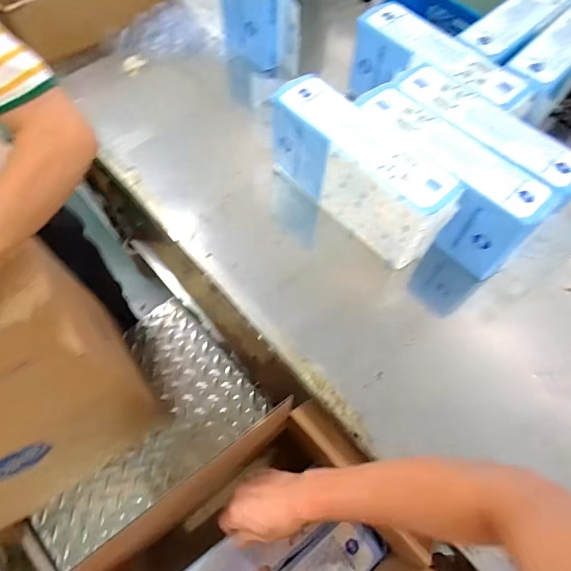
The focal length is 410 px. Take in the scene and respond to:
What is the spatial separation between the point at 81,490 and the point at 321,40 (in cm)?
155.1

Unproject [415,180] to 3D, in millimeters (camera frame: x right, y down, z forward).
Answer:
(185, -150, 582)

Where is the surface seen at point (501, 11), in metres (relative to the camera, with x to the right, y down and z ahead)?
(0.395, -0.501, 0.749)

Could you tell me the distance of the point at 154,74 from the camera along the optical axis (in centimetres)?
89.5

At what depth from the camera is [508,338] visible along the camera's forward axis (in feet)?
2.324

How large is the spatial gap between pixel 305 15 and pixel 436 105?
1.007 meters

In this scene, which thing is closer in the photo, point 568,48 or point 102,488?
point 568,48

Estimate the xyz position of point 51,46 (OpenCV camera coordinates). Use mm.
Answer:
(-499, -509, 874)

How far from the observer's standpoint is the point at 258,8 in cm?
81.2

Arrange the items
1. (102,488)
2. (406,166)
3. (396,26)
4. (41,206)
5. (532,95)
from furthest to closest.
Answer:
(102,488) → (396,26) → (532,95) → (406,166) → (41,206)

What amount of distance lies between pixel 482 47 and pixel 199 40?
586mm

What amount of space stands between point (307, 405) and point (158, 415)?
0.423 metres

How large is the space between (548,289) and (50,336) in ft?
2.373

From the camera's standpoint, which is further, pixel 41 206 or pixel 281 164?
pixel 281 164

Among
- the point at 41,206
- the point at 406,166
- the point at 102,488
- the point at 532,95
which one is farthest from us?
the point at 102,488

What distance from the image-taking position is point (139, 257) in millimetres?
1406

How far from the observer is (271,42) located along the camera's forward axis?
861mm

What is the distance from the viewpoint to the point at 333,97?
0.657m

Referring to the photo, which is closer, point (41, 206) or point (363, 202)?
point (41, 206)

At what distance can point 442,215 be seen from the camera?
0.588 meters

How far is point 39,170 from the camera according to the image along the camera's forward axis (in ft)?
1.500

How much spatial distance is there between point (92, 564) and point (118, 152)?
0.659m

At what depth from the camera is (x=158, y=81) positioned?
34.18 inches
